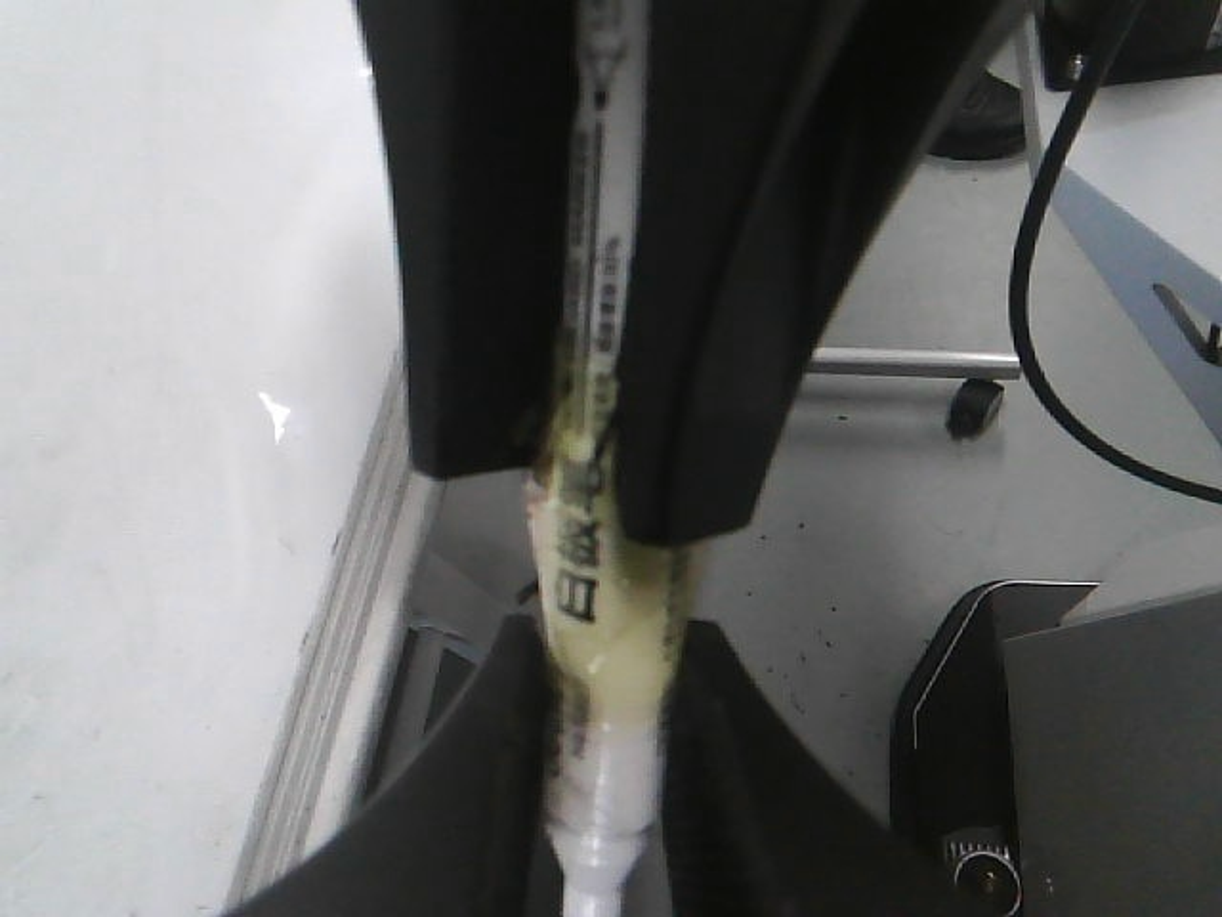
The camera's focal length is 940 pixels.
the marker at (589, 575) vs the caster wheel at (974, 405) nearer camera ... marker
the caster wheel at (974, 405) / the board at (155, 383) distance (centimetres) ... 90.4
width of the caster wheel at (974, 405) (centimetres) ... 4.7
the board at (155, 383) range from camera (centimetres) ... 19.6
